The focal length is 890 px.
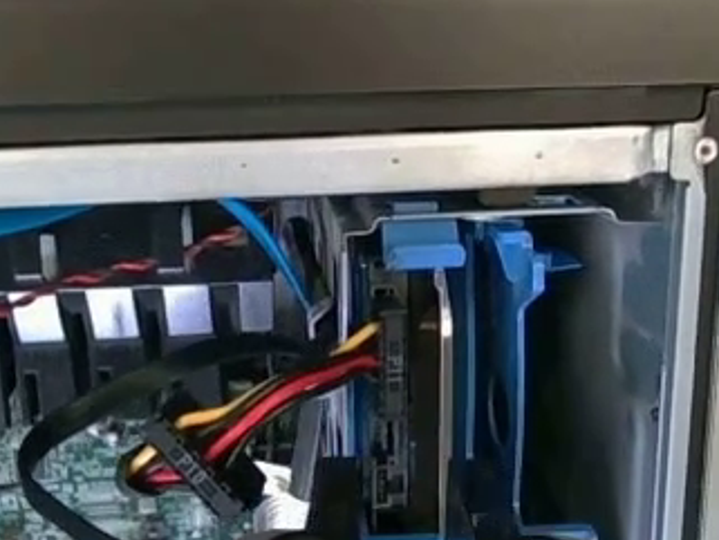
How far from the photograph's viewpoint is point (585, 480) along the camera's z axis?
24.4cm

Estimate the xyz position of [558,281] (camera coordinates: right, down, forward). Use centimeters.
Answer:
(5.5, 0.3, 24.7)

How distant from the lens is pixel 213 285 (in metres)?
0.241

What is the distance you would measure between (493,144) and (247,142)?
0.047m

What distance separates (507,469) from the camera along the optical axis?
0.771 feet

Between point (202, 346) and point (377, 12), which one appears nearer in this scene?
point (377, 12)

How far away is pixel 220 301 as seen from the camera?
0.244m

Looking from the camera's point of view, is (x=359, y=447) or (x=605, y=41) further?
(x=359, y=447)

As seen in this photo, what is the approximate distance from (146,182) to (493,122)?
0.217 feet

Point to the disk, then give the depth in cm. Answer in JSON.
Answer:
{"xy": [419, 429], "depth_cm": 20.2}

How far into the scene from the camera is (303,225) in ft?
0.911

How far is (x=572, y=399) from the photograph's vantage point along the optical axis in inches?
9.77

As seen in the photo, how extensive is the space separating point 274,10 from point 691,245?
95 mm

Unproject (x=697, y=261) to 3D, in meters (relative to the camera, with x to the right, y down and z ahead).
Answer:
(0.069, -0.002, 0.181)

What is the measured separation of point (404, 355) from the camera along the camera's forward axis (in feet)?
0.643

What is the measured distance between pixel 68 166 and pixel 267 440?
0.486 ft

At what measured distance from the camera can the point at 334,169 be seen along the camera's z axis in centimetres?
16.5

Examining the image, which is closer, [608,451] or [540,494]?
[608,451]
